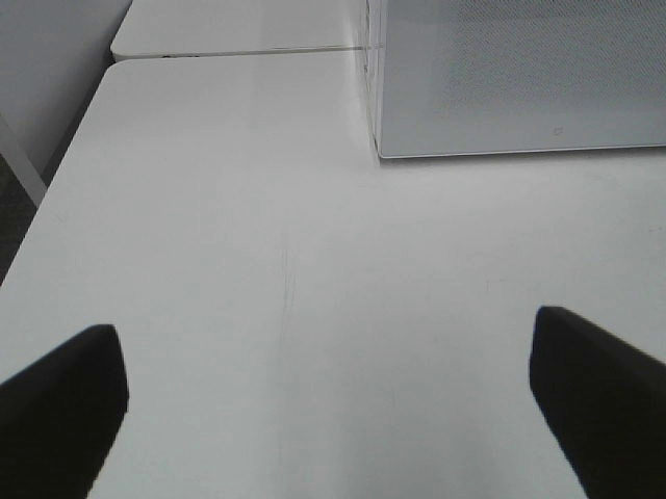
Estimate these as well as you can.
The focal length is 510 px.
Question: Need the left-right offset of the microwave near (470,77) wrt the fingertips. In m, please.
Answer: right by 0.130 m

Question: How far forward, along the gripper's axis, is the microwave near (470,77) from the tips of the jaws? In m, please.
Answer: 0.373 m

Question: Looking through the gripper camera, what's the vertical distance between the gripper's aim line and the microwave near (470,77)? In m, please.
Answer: up by 0.034 m

